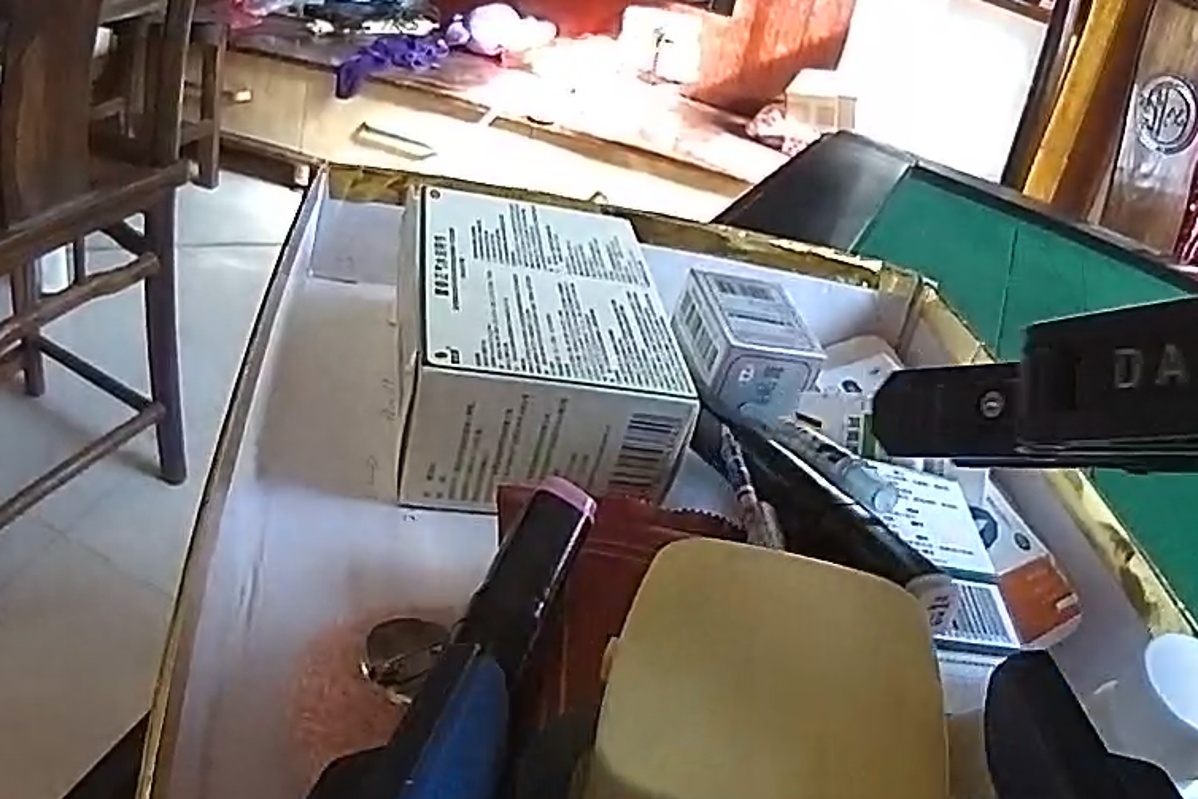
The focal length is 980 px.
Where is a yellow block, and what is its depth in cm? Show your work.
Location: (766, 771)
Opposite edges: (604, 694), (948, 780)
Size in the image = √((948 - 604)² + (780 - 694)²) = 355 px
Real size ≈ 4.2 cm
Depth = focal length × real size / size in the image = 980 × 4.2 / 355 = 11.6 cm
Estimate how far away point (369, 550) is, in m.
0.218
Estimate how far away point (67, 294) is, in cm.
100.0
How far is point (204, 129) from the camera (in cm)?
199.9
